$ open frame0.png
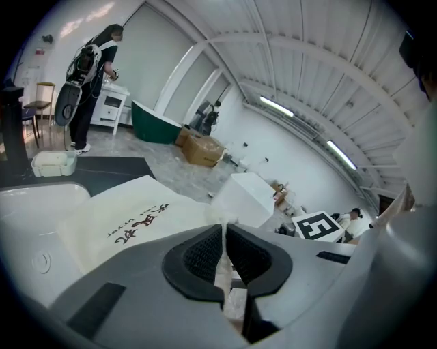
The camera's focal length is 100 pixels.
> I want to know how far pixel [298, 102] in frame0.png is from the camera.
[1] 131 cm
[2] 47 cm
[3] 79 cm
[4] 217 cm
4
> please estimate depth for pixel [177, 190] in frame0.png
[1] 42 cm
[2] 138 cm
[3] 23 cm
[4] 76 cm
2
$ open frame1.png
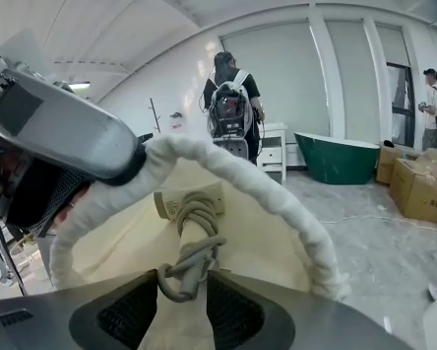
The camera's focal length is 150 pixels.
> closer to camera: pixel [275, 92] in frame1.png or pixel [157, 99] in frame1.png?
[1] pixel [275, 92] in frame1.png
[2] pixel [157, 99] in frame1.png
1
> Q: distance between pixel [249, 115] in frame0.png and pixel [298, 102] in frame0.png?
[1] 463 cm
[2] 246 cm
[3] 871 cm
2
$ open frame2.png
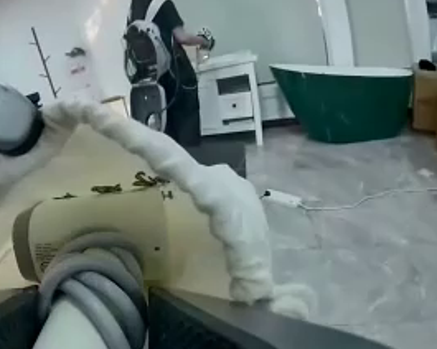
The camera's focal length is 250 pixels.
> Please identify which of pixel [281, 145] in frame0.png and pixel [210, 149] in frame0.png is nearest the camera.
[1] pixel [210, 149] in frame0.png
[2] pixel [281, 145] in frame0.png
1
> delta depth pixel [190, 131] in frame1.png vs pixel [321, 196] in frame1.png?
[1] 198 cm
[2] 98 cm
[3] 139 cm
3
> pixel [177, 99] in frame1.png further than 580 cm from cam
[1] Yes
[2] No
2
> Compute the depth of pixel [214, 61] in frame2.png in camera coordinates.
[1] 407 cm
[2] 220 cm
2
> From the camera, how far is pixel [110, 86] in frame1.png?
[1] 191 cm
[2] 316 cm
2
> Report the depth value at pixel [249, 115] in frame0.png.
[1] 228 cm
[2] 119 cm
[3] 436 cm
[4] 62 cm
3
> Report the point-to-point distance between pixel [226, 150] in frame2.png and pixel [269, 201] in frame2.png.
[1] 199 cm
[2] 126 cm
2
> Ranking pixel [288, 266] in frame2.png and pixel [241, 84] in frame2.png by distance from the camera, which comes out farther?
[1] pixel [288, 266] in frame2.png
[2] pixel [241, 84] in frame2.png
2
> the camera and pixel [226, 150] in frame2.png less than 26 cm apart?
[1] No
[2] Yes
1
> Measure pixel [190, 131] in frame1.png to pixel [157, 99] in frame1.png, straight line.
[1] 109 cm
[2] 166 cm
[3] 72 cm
1
